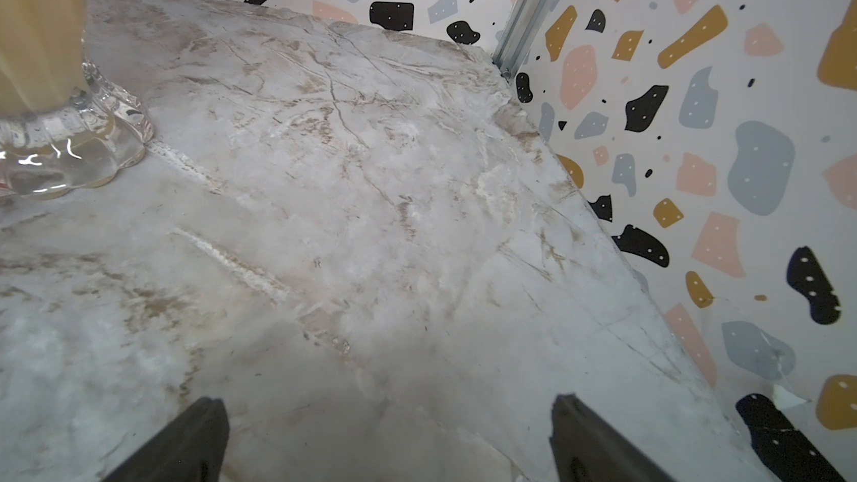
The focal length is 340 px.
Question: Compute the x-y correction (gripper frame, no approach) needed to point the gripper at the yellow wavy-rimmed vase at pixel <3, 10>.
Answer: left: 13.9 cm and up: 9.5 cm

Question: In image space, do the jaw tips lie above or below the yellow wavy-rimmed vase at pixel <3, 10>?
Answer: below

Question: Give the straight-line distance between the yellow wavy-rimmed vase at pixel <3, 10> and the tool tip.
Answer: ~18.6 cm

